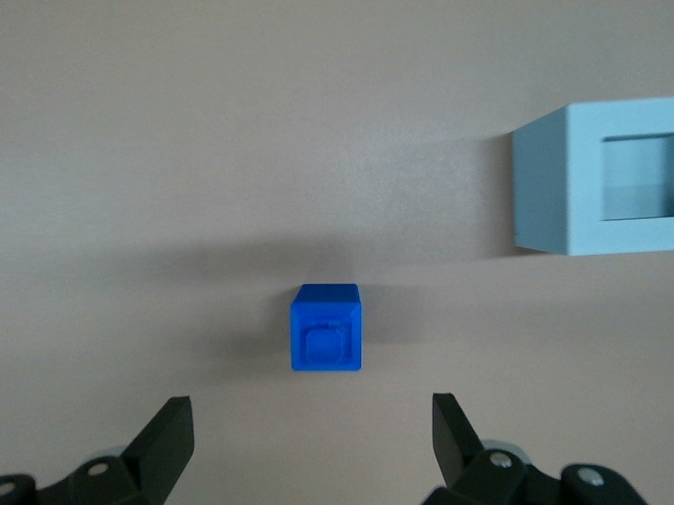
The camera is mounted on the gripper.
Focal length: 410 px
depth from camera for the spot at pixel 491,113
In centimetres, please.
The range from the camera to the spot at pixel 491,113 is 31.3 centimeters.

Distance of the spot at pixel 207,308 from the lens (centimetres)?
Looking through the camera, the spot at pixel 207,308 is about 32.6 centimeters away.

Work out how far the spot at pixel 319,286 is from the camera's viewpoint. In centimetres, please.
The spot at pixel 319,286 sits 31.1 centimeters from the camera.

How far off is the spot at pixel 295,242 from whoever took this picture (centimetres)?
Seen from the camera, the spot at pixel 295,242 lies at a depth of 32.2 centimeters.

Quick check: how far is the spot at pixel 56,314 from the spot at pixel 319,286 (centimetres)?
Straight-line distance, the spot at pixel 56,314 to the spot at pixel 319,286: 21.7 centimeters.

